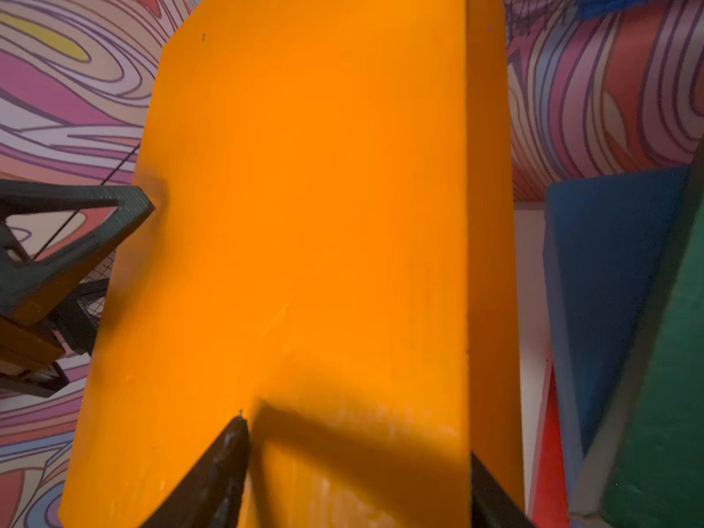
the surface at 40,284 observed depth: 131 millimeters
the surface at 303,487–the surface at 466,291 distance: 70 millimeters
front-most of the surface at 303,487, the surface at 82,256: The surface at 303,487
dist the surface at 40,284 to the surface at 82,256: 20 millimeters
estimated depth of the surface at 466,291: 66 millimeters
